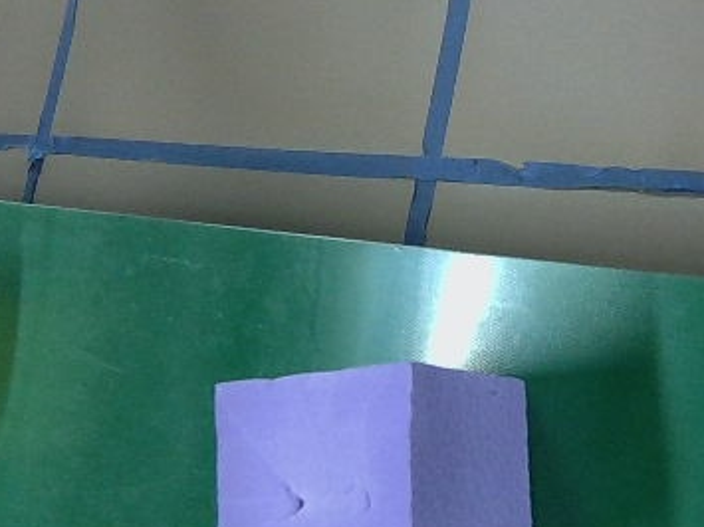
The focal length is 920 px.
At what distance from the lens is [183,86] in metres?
0.455

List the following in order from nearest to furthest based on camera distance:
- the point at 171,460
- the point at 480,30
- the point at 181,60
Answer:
the point at 171,460 < the point at 480,30 < the point at 181,60

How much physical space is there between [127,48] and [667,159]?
0.953ft

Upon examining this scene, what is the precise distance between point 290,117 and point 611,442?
0.767 feet

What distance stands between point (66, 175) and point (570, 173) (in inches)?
11.01

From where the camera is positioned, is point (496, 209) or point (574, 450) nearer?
point (574, 450)

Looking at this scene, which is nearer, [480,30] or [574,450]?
[574,450]

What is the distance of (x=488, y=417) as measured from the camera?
23.0 cm

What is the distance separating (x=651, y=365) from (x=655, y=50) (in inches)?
5.56

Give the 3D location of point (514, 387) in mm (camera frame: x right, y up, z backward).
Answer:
(43, -33, -240)

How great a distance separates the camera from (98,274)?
348 millimetres

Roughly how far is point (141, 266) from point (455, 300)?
0.419ft

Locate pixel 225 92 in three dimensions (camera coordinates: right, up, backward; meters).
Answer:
(-0.058, 0.079, -0.438)

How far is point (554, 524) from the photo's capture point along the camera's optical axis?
0.764ft

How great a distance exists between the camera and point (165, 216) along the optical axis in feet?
1.465

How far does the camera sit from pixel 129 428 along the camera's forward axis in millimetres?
325

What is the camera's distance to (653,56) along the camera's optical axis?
1.042ft

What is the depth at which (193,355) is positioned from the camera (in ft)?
1.029

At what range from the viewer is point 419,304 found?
267 mm

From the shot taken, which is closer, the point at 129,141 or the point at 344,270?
the point at 344,270

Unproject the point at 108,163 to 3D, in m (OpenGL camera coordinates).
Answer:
(-0.120, 0.049, -0.476)

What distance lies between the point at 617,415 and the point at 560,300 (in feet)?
0.113

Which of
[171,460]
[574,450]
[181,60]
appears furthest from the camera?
[181,60]
